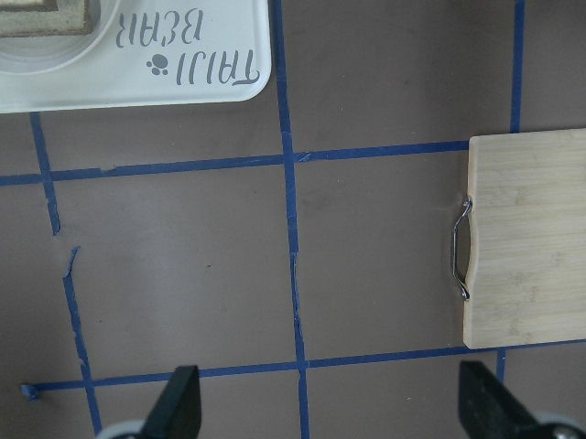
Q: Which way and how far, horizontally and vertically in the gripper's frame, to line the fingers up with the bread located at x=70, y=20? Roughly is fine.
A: 21 cm to the left, 21 cm up
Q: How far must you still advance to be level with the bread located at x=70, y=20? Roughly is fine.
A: 23 cm
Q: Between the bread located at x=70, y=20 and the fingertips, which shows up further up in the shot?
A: the bread located at x=70, y=20
